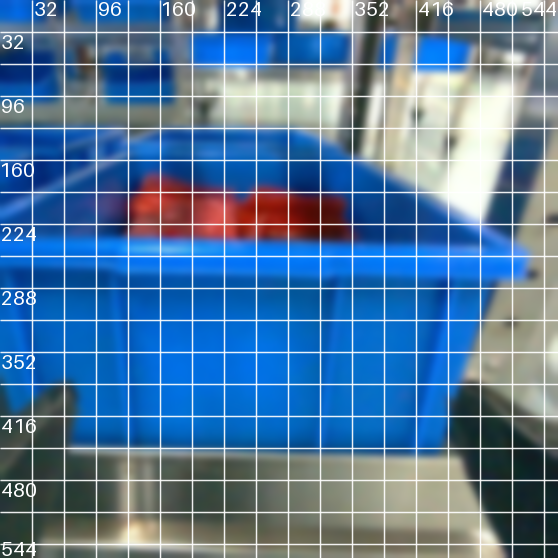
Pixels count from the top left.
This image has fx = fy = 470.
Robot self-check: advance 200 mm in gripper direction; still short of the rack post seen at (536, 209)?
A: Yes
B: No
A
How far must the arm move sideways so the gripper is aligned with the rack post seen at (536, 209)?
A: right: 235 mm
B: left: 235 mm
A
